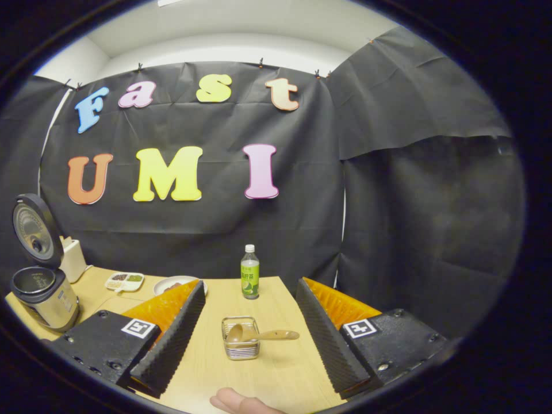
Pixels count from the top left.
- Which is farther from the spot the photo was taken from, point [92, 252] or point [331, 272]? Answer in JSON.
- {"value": "point [331, 272]"}
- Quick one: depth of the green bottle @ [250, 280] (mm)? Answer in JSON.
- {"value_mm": 583}
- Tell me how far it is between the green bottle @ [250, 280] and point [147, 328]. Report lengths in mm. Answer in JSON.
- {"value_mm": 576}
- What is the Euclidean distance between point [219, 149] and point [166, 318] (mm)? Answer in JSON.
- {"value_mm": 936}
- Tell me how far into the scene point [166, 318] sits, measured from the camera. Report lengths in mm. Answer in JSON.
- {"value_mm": 72}
